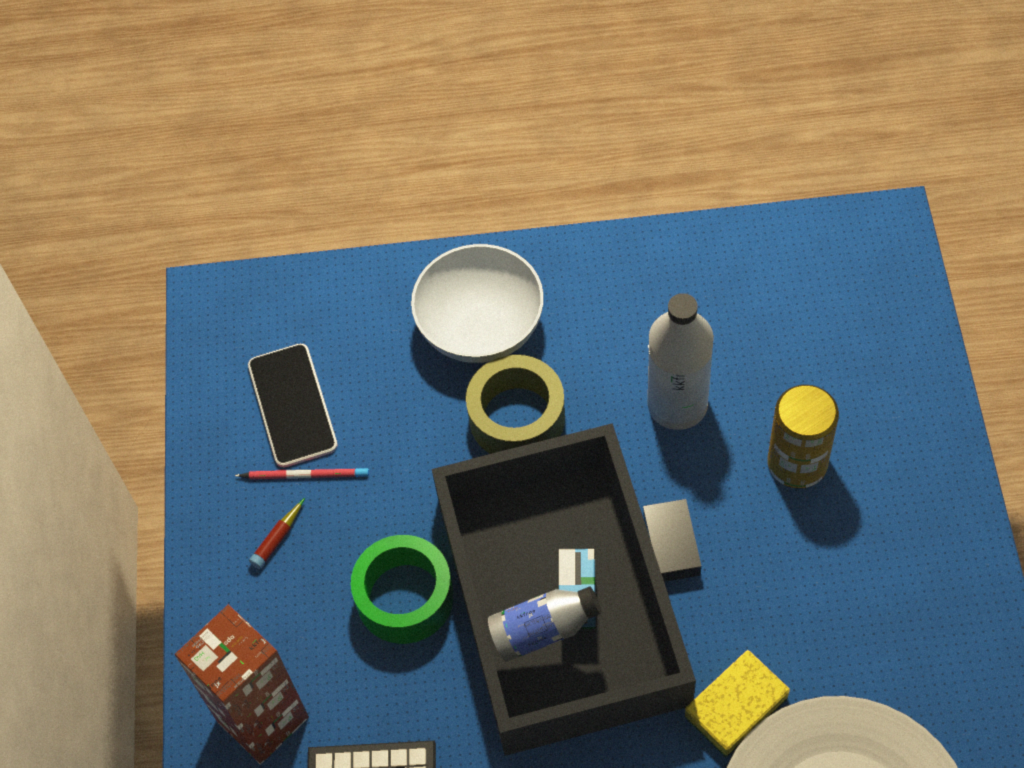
Range to the spot at x=289, y=66 in metres? Round it.
Answer: 3.1
Range to the spot at x=492, y=593 in metres? Round it.
Answer: 1.9
Range to the block near x=673, y=539 in metres? Round it.
Answer: 1.9
